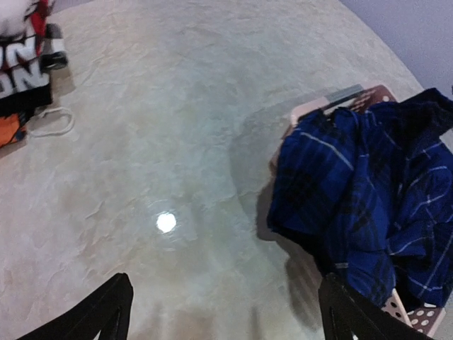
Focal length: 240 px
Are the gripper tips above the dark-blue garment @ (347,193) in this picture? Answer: No.
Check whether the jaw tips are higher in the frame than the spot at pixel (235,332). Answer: Yes.
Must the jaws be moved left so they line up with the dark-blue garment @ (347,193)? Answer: no
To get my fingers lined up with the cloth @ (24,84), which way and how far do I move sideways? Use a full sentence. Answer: The left/right gap between the gripper fingers and the cloth @ (24,84) measures 223 millimeters left.
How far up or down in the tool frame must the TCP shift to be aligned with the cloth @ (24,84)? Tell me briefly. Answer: Go 88 millimeters up.
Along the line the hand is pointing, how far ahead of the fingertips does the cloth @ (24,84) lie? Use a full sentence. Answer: Projected onto the approach axis, the distance from the fingertips to the cloth @ (24,84) comes to 149 millimeters.
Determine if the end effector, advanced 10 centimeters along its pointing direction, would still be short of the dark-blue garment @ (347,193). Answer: no
